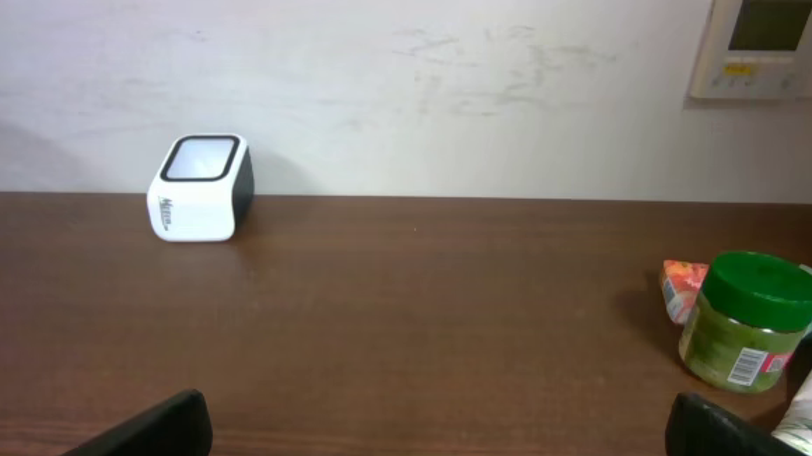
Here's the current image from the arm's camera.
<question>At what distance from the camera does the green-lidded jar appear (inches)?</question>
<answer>11 inches.</answer>
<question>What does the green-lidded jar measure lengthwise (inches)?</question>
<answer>4 inches.</answer>
